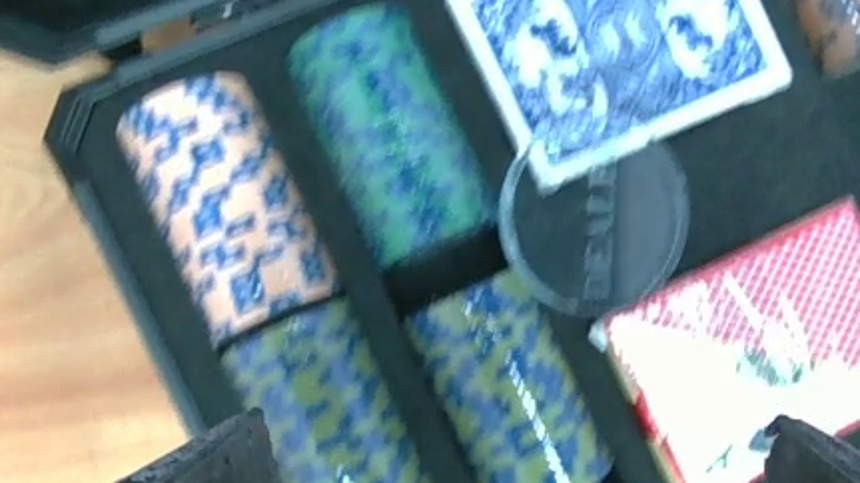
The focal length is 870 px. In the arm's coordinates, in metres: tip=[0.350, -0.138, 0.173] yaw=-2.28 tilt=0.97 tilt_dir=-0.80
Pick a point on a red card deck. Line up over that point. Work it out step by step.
Red card deck: at (775, 338)
Where the gripper would land: (473, 418)
Offset right in the image ≈ 0.093 m
Offset up in the image ≈ 0.026 m
Image right, in the arm's axes = (cos(yaw), sin(yaw)) = (cos(-2.28), sin(-2.28)) = (-0.651, -0.759)
Image up, in the arm's axes = (-sin(yaw), cos(yaw)) = (0.759, -0.651)
Move = offset right · image right + offset up · image up = 0.093 · (-0.651, -0.759) + 0.026 · (0.759, -0.651) = (-0.041, -0.088) m
New position = tip + move = (0.350, -0.138) + (-0.041, -0.088) = (0.309, -0.226) m
Distance to move = √((-0.041)² + (-0.088)²) = 0.097 m
Lined up before the move (within 0.02 m)? 0.097 ≥ 0.02, so no
